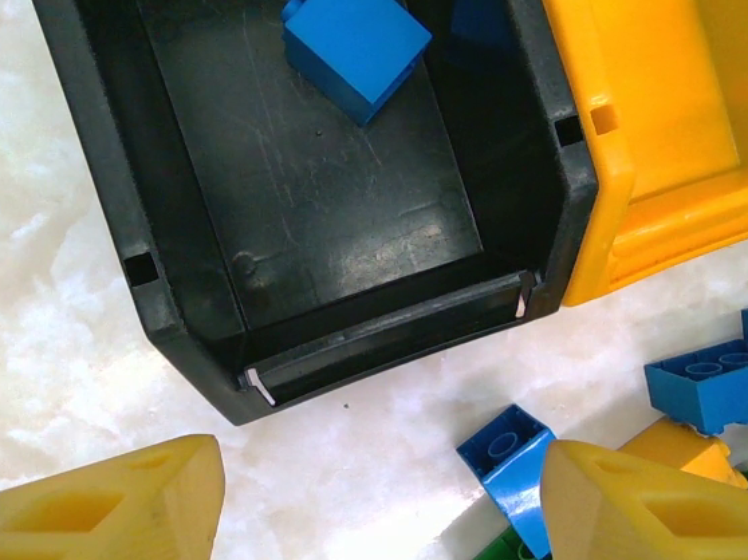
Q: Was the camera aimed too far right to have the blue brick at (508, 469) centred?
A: no
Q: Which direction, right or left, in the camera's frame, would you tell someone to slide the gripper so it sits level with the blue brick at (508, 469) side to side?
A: right
